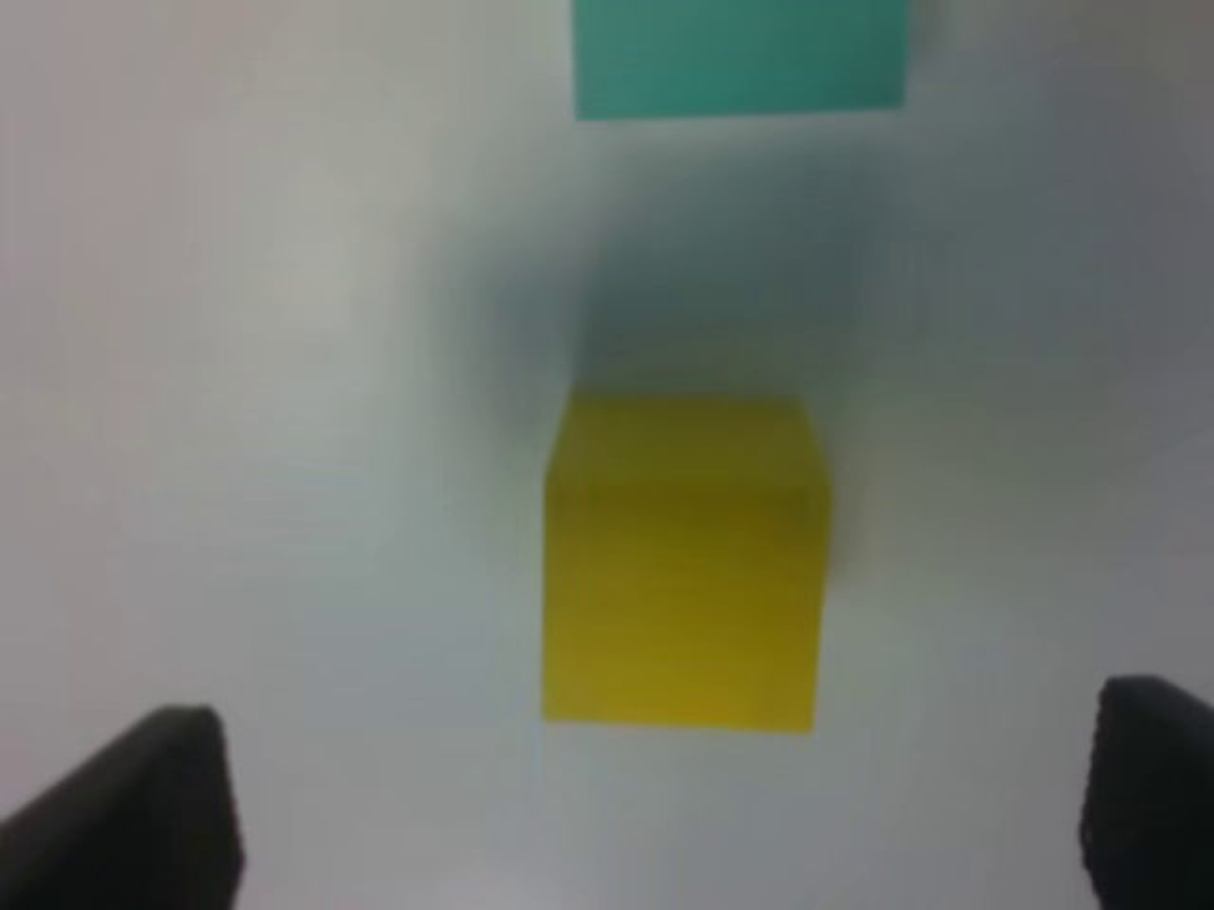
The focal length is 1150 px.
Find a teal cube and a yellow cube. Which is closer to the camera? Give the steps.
Teal cube: at (740, 54), depth ≈ 14.1 cm
Yellow cube: at (685, 560), depth ≈ 16.2 cm
Comparison: 14.1 < 16.2
Answer: teal cube
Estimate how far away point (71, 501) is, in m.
0.21
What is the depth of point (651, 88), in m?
0.14
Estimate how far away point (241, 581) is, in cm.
21.0
